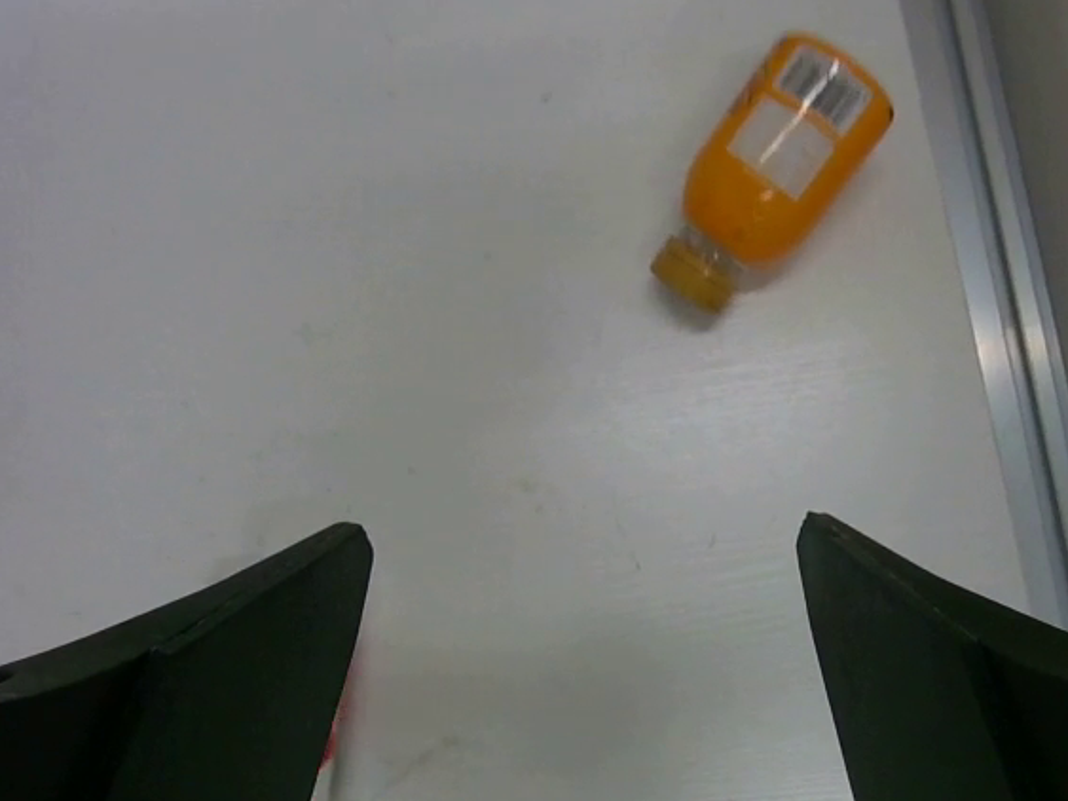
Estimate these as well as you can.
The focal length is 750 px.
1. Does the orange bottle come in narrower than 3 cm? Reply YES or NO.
NO.
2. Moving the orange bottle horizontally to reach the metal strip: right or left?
Right.
